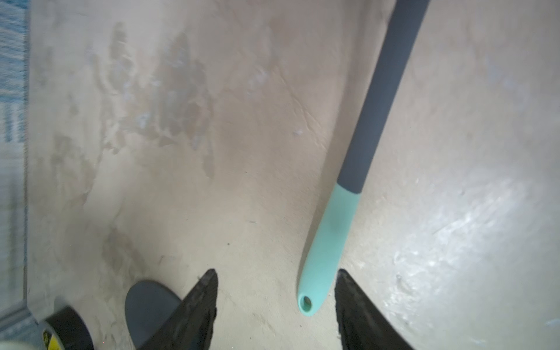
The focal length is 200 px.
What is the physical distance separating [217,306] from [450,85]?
257mm

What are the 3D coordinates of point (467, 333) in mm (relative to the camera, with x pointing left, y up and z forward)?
(-117, -92, 121)

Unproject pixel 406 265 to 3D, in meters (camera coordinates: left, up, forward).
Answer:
(-0.086, -0.057, 0.130)

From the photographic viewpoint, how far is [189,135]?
0.625ft

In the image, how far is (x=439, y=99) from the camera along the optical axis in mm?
111

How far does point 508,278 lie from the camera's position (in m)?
0.11

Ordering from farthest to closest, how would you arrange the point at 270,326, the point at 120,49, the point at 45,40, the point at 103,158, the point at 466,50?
the point at 45,40, the point at 103,158, the point at 120,49, the point at 270,326, the point at 466,50

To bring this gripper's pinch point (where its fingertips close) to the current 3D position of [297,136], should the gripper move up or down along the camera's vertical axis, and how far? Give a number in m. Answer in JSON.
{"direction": "up", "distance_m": 0.076}

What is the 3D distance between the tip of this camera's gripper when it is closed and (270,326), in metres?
0.12

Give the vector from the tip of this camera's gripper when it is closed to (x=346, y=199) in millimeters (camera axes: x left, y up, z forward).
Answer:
(-47, 34, 39)

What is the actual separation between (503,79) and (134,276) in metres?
0.39

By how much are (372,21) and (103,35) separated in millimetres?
281

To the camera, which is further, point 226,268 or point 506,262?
point 226,268

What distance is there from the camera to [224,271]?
19.7cm

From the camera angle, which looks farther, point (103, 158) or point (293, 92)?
point (103, 158)

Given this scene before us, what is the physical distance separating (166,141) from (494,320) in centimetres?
28.1

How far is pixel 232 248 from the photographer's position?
0.619ft

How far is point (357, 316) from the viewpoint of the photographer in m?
0.07

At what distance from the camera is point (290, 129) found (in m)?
0.15

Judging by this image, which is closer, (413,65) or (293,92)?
(413,65)

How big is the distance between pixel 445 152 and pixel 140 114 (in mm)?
272

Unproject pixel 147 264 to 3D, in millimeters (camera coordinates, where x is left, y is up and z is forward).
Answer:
(163, -107, 248)

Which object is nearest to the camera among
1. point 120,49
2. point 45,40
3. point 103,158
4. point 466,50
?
point 466,50

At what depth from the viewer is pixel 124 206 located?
9.86 inches

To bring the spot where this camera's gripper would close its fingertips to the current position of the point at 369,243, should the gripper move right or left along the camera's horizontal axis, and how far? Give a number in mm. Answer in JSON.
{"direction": "right", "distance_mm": 64}

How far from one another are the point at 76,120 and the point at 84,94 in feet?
0.14

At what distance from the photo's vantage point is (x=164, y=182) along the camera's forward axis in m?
0.21
